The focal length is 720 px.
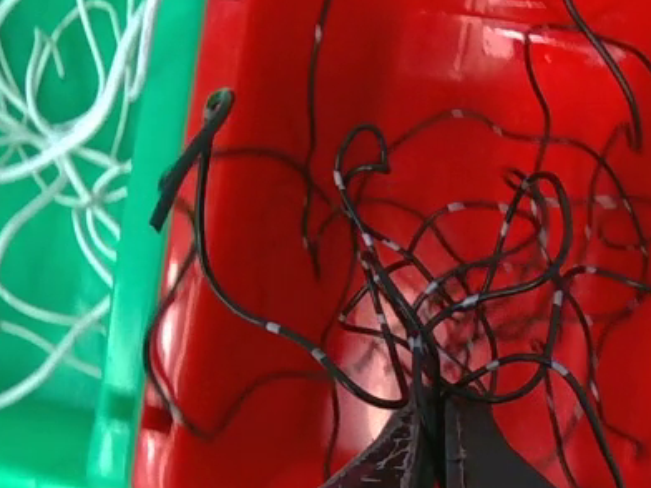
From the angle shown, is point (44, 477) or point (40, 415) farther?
point (40, 415)

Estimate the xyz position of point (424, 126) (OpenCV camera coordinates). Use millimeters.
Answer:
(30, -35, 215)

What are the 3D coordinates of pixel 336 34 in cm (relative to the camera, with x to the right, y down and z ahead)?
(0.3, -4.9, 17.6)

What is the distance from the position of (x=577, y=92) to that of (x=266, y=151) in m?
0.096

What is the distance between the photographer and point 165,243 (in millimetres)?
155

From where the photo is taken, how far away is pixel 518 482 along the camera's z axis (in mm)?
86

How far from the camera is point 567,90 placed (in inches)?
7.97

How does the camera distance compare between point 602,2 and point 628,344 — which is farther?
point 628,344

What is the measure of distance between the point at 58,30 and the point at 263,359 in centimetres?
12.6

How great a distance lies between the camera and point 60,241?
9.42 inches

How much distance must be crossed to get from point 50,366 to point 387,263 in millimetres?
103

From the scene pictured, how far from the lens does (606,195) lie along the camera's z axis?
197 millimetres

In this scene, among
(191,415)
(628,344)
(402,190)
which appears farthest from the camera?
(402,190)

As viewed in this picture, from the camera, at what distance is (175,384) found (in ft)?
0.503

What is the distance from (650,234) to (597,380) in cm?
4.5

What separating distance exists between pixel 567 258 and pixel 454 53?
6.8cm

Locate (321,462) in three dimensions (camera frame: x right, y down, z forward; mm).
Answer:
(-1, 66, 217)

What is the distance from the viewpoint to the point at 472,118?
0.210 m

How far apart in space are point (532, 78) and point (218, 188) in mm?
89

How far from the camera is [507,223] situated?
0.670 feet

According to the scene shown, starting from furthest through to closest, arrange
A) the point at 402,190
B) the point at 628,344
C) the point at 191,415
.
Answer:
the point at 402,190, the point at 628,344, the point at 191,415

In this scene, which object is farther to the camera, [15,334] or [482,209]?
[15,334]

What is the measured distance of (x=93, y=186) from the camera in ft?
0.752
